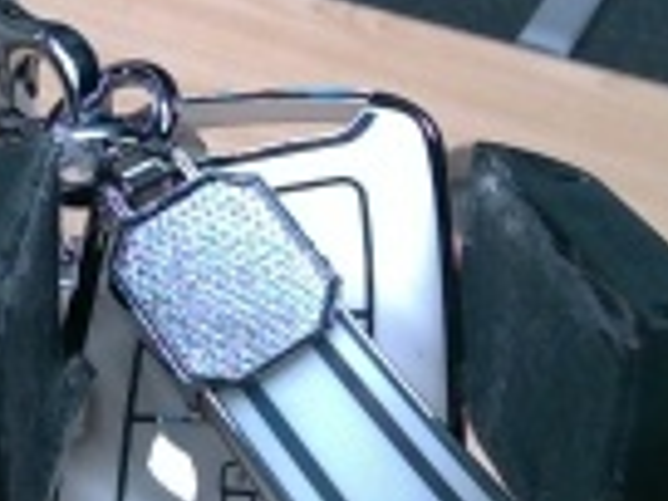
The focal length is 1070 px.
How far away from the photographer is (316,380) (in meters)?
0.09

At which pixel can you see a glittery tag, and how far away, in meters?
(223,277), 0.097 meters

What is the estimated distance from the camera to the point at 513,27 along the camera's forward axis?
152.2cm

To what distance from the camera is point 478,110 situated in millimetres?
421

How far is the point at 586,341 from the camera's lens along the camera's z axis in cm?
8.4

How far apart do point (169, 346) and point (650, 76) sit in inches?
57.41

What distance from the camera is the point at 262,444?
0.09m

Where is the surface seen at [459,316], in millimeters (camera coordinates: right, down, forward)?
(13, 7, 118)

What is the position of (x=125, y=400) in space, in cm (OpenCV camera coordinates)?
(-2.2, 1.6, 11.3)

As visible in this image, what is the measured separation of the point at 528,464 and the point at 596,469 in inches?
0.49

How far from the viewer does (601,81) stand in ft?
1.43

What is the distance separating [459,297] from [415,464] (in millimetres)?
33

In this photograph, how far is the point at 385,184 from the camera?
13.5cm

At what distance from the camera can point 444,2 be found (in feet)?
5.11
